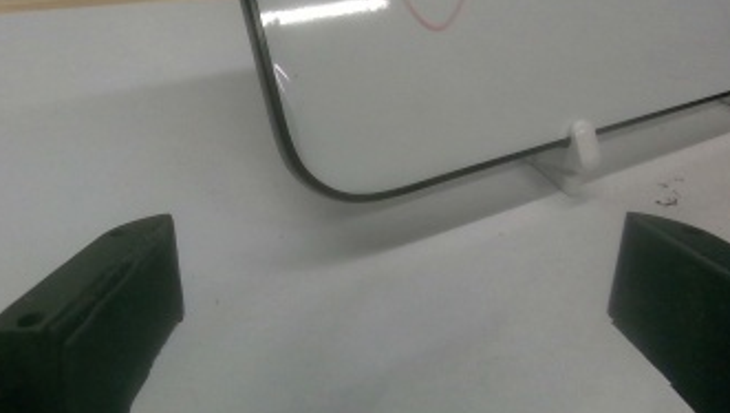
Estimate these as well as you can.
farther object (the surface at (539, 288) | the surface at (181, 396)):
surface at (539, 288)
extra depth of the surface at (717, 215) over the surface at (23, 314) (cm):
17.2
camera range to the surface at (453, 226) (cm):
21.2
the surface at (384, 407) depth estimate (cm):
15.2
